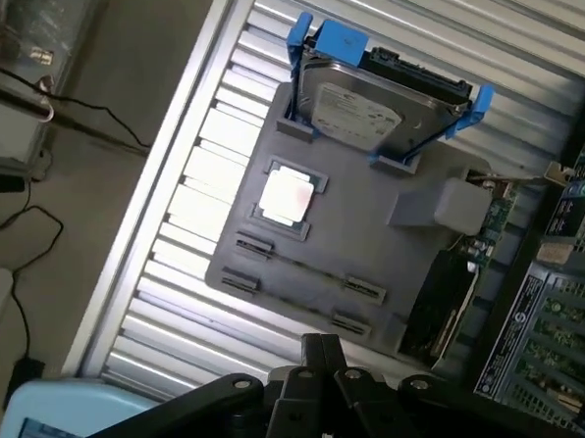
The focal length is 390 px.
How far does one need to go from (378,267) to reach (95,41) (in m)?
1.256

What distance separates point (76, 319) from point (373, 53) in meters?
1.317

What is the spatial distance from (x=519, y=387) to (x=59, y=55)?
1.325 meters

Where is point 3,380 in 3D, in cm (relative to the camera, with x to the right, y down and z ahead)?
(-94.2, 52.8, 122.8)

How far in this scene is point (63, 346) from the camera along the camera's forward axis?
1223mm

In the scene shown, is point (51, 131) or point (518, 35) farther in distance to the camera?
point (51, 131)

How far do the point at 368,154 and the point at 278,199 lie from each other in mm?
96

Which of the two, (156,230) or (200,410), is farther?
(156,230)

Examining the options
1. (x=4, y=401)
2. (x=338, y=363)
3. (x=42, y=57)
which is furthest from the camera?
(x=4, y=401)

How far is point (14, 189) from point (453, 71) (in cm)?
135.5

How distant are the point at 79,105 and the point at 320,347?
4.417 ft

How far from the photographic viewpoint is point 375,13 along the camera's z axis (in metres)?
0.379

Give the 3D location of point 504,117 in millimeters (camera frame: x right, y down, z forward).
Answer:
(206, -99, 376)

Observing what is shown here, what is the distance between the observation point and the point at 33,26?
109.9 centimetres

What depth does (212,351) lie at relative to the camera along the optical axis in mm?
373

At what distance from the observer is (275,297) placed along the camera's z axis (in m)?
0.362

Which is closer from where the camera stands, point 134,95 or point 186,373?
point 186,373

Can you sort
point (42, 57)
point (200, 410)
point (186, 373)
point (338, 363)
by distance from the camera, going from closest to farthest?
point (200, 410), point (338, 363), point (186, 373), point (42, 57)

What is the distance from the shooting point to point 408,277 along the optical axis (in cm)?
36.1

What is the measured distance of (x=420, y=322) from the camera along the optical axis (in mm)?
321

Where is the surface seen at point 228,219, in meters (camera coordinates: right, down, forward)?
(-0.061, 0.000, 0.366)

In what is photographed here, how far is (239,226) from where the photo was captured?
0.363m

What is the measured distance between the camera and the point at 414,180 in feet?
1.198
